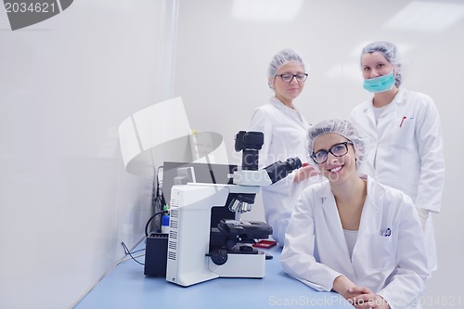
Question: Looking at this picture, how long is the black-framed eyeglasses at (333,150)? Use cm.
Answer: about 14.8 cm

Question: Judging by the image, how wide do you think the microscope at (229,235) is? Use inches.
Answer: about 12.7 in

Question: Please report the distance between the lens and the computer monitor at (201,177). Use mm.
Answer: about 1719 mm

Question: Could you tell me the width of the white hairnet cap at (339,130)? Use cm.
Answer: about 19.7 cm

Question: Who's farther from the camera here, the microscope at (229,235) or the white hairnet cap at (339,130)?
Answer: the white hairnet cap

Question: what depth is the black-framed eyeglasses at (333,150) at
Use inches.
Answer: about 59.1 in

